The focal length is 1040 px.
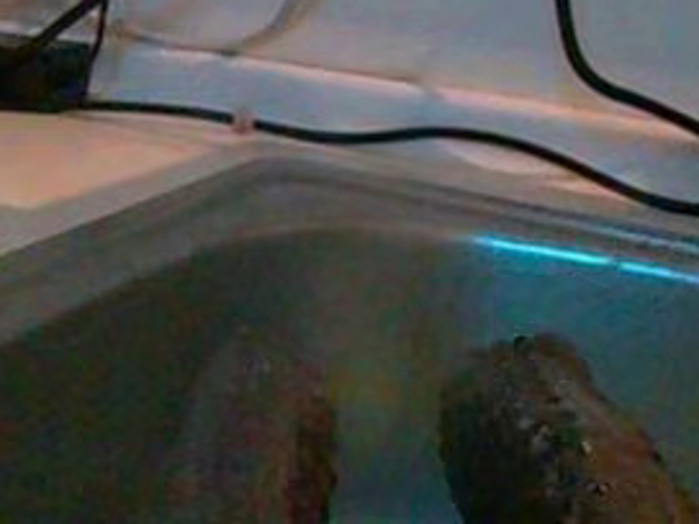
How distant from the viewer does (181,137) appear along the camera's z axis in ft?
1.721

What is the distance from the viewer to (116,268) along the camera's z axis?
1.148 feet

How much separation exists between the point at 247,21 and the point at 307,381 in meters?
0.483

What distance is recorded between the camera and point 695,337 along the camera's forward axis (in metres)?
0.412

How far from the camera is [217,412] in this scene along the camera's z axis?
8.4cm

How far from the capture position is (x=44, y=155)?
0.471 meters

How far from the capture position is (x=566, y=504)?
7.3 cm

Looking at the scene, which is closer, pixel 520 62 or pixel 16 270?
pixel 16 270

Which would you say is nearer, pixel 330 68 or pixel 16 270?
pixel 16 270

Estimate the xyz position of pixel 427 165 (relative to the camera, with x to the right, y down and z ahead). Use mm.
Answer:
(38, -46, 508)

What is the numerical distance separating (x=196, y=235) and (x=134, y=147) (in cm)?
11.9

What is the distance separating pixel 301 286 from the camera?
0.420 metres

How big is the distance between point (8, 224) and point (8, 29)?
253mm

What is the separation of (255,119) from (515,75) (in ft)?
0.450

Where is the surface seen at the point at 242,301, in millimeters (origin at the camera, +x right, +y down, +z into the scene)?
(-42, 16, 403)

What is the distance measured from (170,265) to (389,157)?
0.180 m

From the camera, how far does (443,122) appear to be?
1.704 feet

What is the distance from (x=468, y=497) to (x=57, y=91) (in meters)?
0.504

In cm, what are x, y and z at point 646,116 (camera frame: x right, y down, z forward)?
(13.8, -6.7, 48.6)

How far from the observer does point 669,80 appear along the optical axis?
1.568ft
